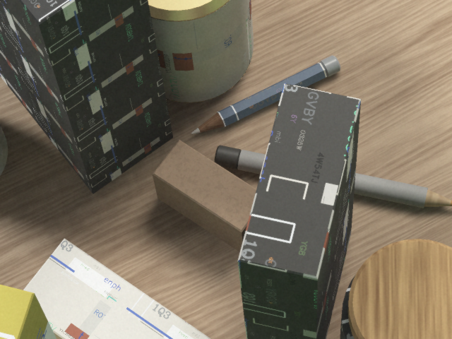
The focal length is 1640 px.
camera depth of the spot at (335, 85):
0.958 m
lens-to-pencil at pixel (270, 94) distance:
0.947 m
the box at pixel (300, 217) depth (from camera):
0.735 m
the spot at (101, 148) observed depth:
0.896 m
the spot at (37, 320) camera depth:
0.749 m
